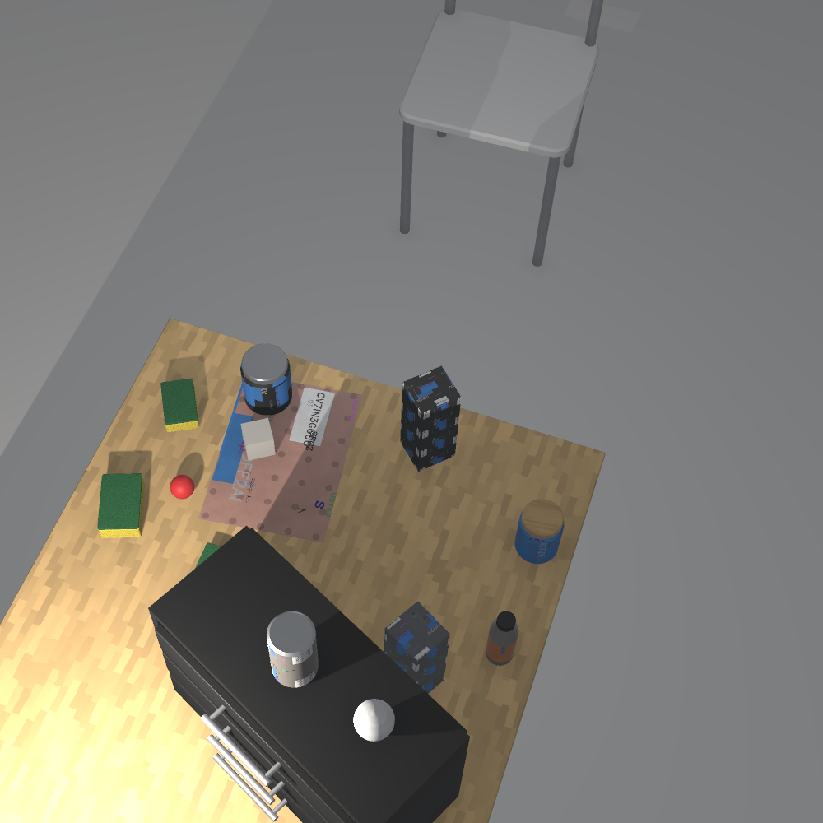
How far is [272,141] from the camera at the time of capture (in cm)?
393.5

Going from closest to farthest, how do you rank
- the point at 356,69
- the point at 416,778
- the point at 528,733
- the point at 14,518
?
the point at 416,778 < the point at 528,733 < the point at 14,518 < the point at 356,69

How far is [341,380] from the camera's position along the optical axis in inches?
99.32

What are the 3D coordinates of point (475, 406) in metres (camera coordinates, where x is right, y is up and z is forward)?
(0.163, 0.014, 3.469)

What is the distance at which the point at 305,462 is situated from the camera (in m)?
2.426

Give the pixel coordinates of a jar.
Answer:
(266, 379)

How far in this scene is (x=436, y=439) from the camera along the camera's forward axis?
2355 millimetres

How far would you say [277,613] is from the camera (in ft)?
6.453

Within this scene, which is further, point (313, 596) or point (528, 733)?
point (528, 733)

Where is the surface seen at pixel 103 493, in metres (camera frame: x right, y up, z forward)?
(-0.532, -0.141, 2.339)

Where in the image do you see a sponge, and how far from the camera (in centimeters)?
[179, 405], 244.7 centimeters

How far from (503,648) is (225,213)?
198.2cm

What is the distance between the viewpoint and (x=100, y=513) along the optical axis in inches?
91.27

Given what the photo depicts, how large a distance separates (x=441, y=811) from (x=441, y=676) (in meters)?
0.214

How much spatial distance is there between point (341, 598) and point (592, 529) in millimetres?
1147

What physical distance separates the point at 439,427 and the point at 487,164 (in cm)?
176.0

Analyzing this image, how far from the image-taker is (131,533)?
232.4 centimetres

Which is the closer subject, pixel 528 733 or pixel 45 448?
pixel 528 733

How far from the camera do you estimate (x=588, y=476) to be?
7.964 ft
